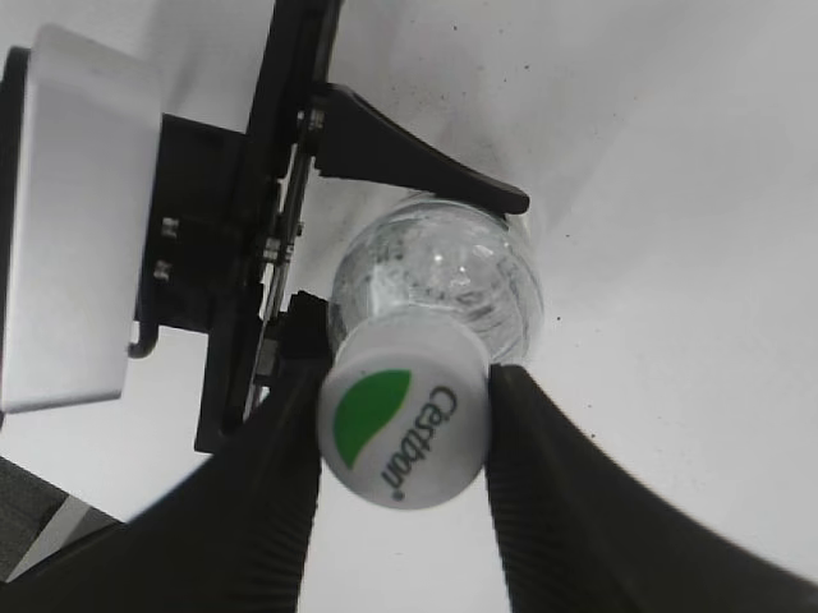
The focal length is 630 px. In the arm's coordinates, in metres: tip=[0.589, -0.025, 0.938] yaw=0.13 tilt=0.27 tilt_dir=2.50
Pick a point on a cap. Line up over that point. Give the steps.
Cap: at (403, 431)
Spot straight below the gripper: (406, 414)
Error right in the picture ≈ 0.003 m
Error up in the picture ≈ 0.006 m (as if seen from straight overhead; perspective puts the point's pixel below the landing spot)
Picture right, in the arm's axes = (cos(yaw), sin(yaw)) = (cos(0.13), sin(0.13)) = (0.992, 0.130)
Picture up, in the arm's axes = (-sin(yaw), cos(yaw)) = (-0.130, 0.992)
Move = error right × picture right + error up × picture up = 0.003 × (0.992, 0.130) + 0.006 × (-0.130, 0.992) = (0.002, 0.006) m
Target = tip + move = (0.589, -0.025) + (0.002, 0.006) = (0.591, -0.019) m
Distance to move = √(0.002² + 0.006²) = 0.006 m
Lined up before moving (within 0.02 m)? 0.006 < 0.02, so yes
